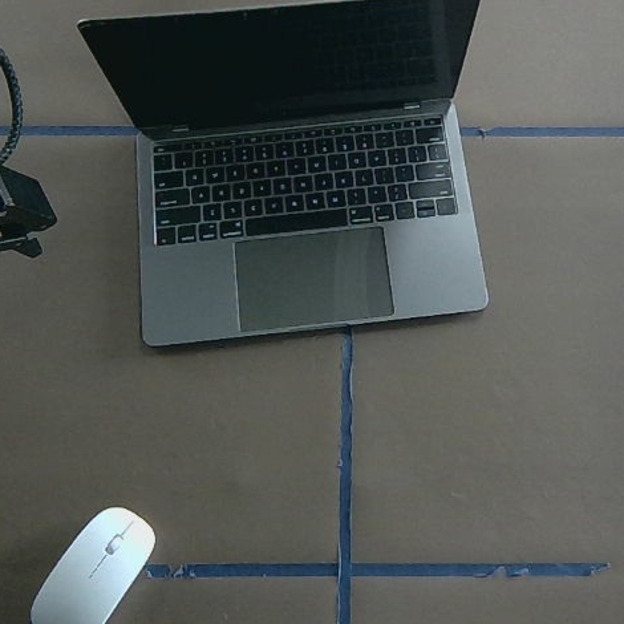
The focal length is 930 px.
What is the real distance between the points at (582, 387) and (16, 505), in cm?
49.0
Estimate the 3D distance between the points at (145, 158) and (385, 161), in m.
0.227
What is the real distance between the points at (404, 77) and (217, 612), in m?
0.507
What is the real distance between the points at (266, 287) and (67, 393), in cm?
19.5
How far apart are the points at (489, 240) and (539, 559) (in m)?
0.280
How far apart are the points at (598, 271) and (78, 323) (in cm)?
47.1
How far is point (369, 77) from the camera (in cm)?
89.8
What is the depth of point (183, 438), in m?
0.793
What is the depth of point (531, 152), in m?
0.892
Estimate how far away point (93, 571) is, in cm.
73.1
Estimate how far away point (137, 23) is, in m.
0.896
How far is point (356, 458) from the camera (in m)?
0.788
